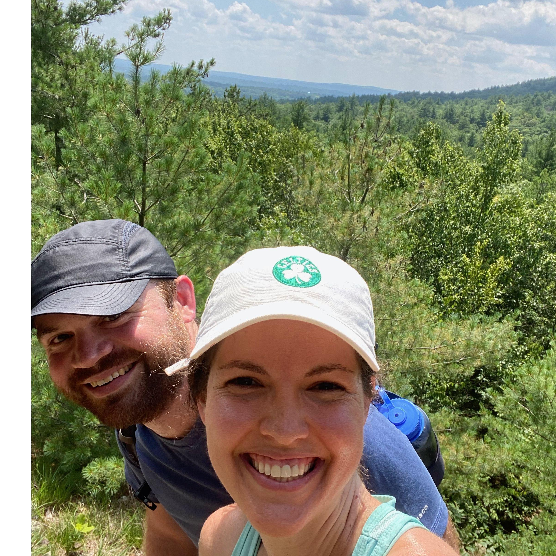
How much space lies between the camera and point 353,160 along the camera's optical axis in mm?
6683

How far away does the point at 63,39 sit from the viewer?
662 cm

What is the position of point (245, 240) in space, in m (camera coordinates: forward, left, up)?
(4.66, 0.26, 0.30)

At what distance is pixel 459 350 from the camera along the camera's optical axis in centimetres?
639

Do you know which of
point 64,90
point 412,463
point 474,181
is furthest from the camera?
point 474,181

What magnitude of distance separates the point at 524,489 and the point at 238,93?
1063 inches

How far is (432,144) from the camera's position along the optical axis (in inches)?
696

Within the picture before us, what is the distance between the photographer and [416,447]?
4.65ft

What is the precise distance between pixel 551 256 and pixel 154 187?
12833mm

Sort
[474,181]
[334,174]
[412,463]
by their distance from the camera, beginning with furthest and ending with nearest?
[474,181], [334,174], [412,463]

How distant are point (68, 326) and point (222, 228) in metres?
2.85

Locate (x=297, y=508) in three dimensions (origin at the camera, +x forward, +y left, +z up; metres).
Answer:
(0.81, -0.03, -0.32)

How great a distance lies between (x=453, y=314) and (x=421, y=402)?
1.43m

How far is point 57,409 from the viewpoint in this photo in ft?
13.2

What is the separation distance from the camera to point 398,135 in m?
7.78

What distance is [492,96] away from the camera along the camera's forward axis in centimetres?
4277

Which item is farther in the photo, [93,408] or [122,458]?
[122,458]

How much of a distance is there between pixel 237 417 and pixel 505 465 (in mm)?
6112

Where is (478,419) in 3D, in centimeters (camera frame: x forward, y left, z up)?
(708, -249, -175)

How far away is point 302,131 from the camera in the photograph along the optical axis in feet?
77.1

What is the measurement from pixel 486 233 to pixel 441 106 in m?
61.8

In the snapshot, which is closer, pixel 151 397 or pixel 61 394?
pixel 151 397

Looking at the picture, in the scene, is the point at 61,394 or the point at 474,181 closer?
the point at 61,394
